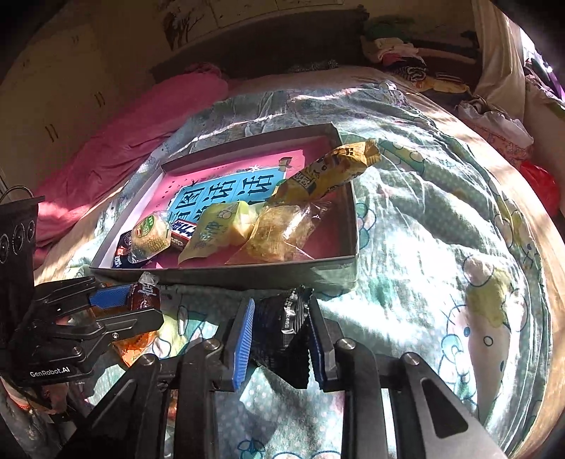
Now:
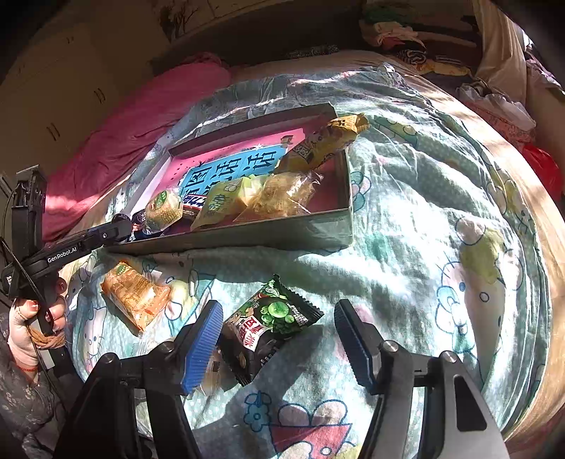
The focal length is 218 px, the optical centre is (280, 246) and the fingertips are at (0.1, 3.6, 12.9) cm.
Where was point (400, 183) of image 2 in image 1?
[407, 217]
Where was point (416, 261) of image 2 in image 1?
[421, 309]
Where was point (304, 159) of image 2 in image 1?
[305, 189]
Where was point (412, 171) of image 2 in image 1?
[420, 203]
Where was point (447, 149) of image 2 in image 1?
[455, 179]
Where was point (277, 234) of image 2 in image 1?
[272, 279]
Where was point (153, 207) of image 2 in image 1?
[139, 233]
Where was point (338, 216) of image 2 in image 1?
[343, 263]
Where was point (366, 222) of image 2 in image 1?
[369, 263]
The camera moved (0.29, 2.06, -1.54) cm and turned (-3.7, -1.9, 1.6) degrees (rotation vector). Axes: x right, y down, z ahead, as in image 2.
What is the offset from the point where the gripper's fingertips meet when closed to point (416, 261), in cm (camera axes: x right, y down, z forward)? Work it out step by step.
In image 1: (421, 309)
Lens distortion: too large to triangulate
Depth by eye ~ 13.3 cm
Right of the camera ~ 9.7 cm
Down from the camera ~ 1.1 cm
From the fingertips = (right, down, depth) - fingertips = (9.7, 1.1, 13.3) - (0.1, 3.6, 12.9) = (9.6, -2.5, 0.4) cm
Would closing now pinch that exact spot? no
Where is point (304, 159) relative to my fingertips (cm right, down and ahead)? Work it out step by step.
In image 1: (305, 189)
Lens distortion: too large to triangulate
Depth by eye ~ 18.5 cm
Right of the camera ~ 2.3 cm
Down from the camera ~ -8.0 cm
From the fingertips = (right, down, depth) - fingertips = (2.3, -8.0, 18.5) - (0.1, 3.6, 12.9) = (2.2, -11.6, 5.6) cm
Would closing now pinch that exact spot? no
